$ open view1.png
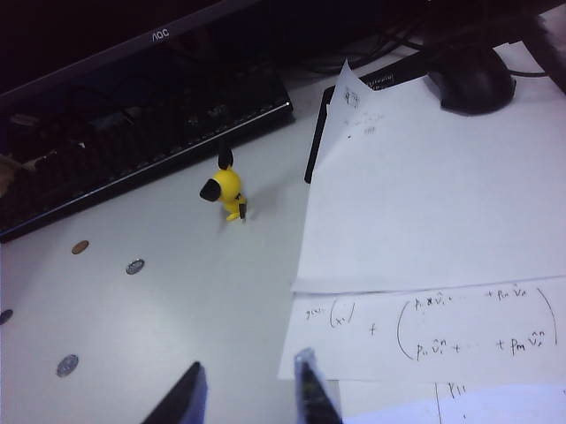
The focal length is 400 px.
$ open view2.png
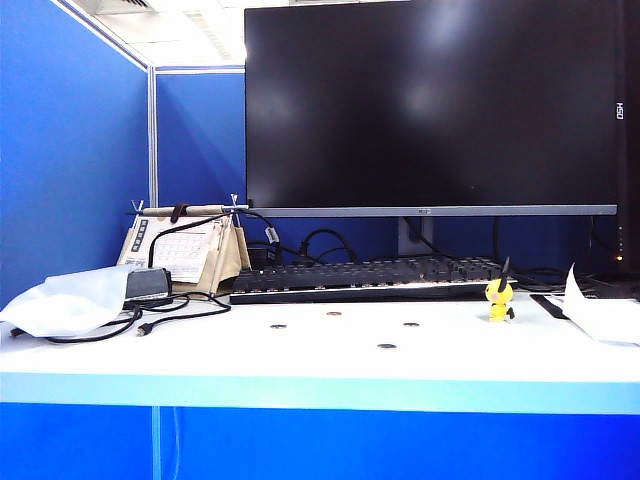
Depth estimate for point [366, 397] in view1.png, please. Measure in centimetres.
Roughly 22.6 centimeters
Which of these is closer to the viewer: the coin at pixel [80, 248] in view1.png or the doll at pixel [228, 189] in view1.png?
The doll
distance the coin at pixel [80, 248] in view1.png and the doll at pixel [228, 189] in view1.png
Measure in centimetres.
Roughly 21.0 centimeters
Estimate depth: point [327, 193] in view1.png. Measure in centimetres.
Roughly 37.6 centimeters
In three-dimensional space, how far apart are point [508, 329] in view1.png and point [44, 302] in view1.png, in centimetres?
Roughly 41.2 centimeters
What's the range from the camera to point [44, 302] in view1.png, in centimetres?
Roughly 40.7 centimeters
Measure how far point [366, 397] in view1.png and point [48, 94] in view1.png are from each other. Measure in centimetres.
Roughly 63.2 centimeters
